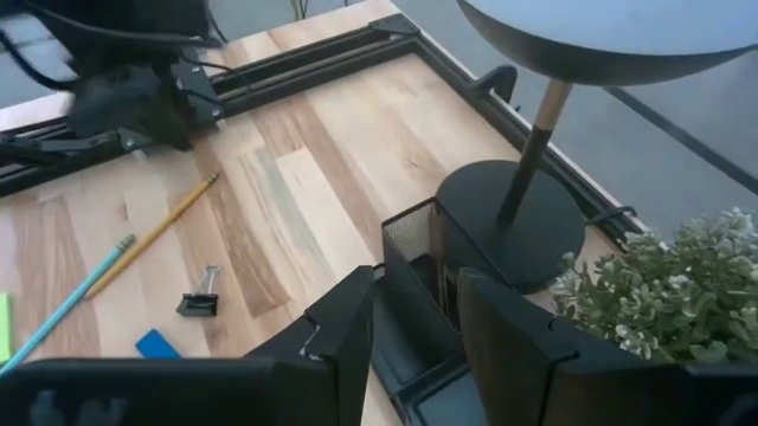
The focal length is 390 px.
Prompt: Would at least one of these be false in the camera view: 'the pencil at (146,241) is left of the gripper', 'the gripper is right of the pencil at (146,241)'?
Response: No

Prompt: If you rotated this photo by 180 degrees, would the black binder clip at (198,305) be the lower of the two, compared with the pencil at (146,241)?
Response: No

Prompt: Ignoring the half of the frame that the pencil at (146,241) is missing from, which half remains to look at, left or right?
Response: Left

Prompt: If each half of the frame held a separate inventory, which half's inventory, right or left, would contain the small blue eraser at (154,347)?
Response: Left

